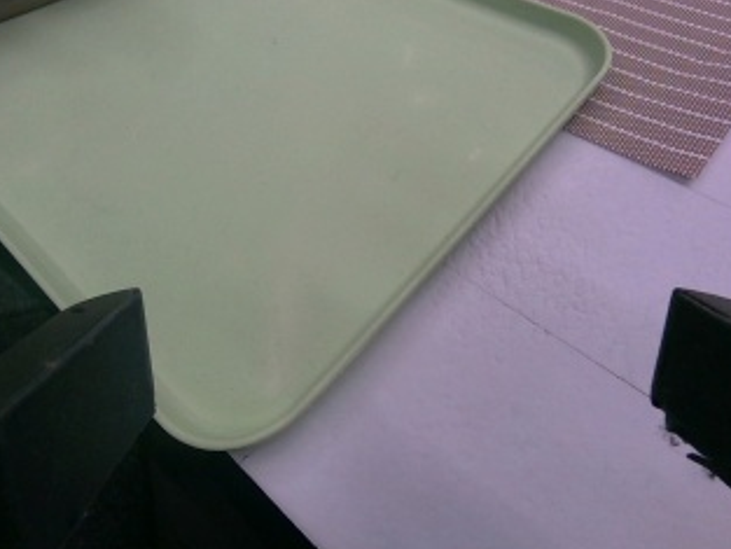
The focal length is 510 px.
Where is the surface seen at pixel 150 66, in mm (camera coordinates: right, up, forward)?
(-125, 121, 291)

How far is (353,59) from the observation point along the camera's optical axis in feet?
0.90

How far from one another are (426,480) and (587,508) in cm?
5.0

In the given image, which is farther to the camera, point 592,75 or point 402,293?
point 592,75

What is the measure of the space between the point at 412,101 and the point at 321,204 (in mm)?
75

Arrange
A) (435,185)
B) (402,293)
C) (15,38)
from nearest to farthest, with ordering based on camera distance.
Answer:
(402,293), (435,185), (15,38)

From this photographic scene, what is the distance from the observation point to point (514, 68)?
25.7 centimetres

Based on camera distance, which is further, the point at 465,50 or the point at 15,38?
the point at 15,38

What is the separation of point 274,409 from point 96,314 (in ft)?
0.37

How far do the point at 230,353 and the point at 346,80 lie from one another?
0.16 m

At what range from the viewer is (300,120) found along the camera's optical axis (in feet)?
0.83

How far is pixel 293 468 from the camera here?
17.3 centimetres

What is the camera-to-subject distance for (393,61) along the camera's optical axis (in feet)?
0.88

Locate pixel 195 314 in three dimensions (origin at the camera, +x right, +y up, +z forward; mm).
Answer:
(-69, -16, 205)

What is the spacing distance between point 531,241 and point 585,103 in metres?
0.09

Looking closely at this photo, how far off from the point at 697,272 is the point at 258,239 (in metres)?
0.18

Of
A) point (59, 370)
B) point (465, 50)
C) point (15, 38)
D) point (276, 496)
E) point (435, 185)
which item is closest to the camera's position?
point (59, 370)

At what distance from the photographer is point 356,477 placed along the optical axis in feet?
0.56

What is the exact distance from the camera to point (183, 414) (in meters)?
0.18

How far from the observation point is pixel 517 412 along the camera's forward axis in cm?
17.6

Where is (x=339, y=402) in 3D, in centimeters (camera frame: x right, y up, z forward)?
(-0.9, -4.6, 18.3)

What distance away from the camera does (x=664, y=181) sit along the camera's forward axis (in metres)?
0.22

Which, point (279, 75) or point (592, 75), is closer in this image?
point (592, 75)
